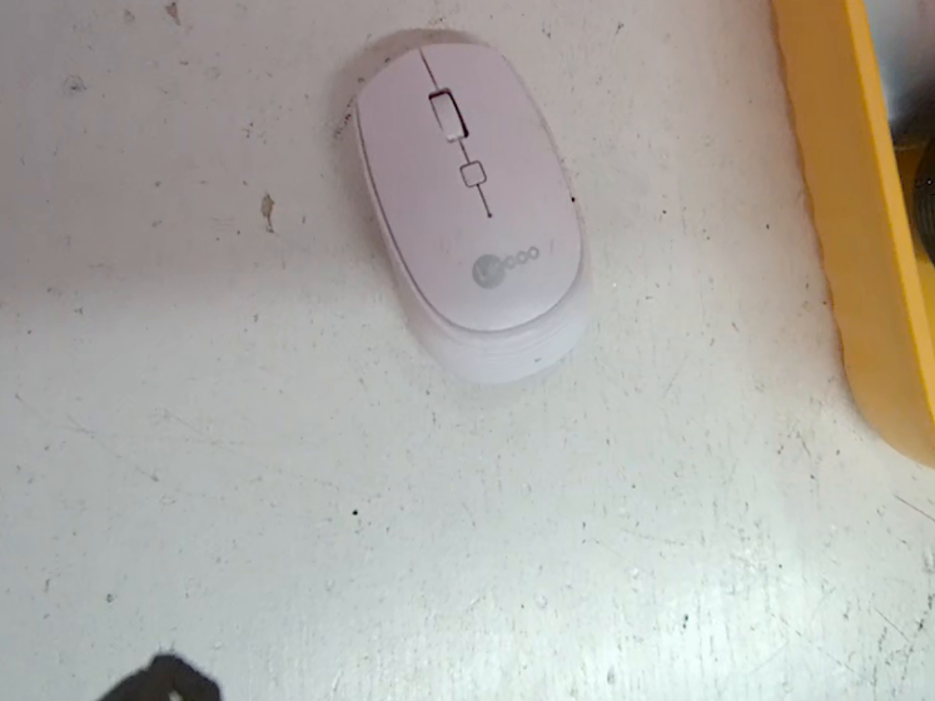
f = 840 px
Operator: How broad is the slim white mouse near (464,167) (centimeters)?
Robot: My estimate is 5.6cm.
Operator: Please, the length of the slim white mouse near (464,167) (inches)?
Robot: Approximately 3.9in.
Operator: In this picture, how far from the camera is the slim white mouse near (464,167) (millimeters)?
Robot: Maybe 246mm.
